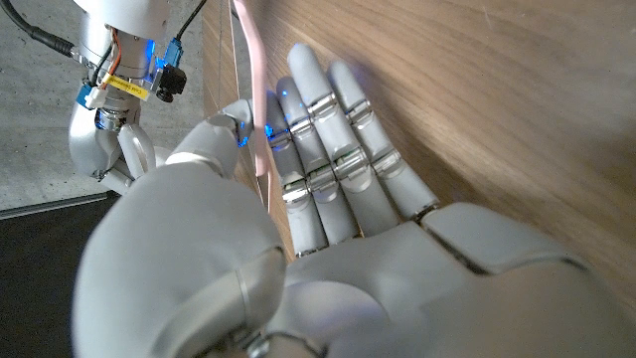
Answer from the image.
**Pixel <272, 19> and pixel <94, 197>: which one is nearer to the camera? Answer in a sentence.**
Pixel <272, 19> sits closer.

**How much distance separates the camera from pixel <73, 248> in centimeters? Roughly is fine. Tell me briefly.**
Around 64cm.

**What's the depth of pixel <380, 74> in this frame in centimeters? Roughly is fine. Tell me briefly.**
About 19cm from the camera.

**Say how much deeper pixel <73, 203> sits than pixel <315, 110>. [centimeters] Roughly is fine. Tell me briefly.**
Estimated 65cm.

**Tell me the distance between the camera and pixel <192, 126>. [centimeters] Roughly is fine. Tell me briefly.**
Depth: 87cm.

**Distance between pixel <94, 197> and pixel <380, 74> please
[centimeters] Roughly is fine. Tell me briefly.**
Best guess: 104cm.

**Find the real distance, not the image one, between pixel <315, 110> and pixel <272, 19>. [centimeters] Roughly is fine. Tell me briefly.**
Looks like 32cm.

